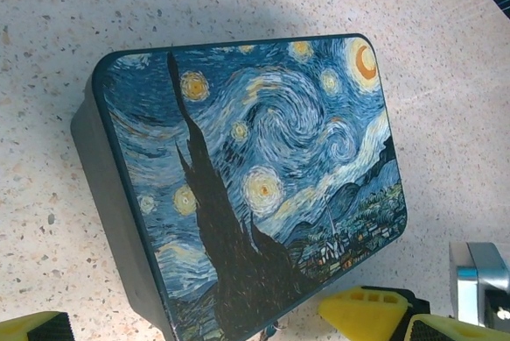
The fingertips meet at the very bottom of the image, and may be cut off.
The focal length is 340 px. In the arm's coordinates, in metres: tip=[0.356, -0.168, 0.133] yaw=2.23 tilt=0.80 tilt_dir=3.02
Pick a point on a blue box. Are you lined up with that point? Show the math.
Blue box: pixel (258, 171)
Going straight down, the gripper lands at: (165, 299)
Gap right in the picture ≈ 0.044 m
Gap up in the picture ≈ 0.054 m
Picture right, in the arm's axes = (cos(yaw), sin(yaw)) = (cos(2.23), sin(2.23)) = (-0.612, 0.790)
Picture up, in the arm's axes = (-sin(yaw), cos(yaw)) = (-0.790, -0.612)
Move = gap right · picture right + gap up · picture up = 0.044 · (-0.612, 0.790) + 0.054 · (-0.790, -0.612) = (-0.070, 0.002) m
New position = tip + move = (0.356, -0.168) + (-0.070, 0.002) = (0.286, -0.166) m
Distance to move = √((-0.070)² + 0.002²) = 0.070 m
Lined up (within 0.02 m)? 0.070 ≥ 0.02, so no
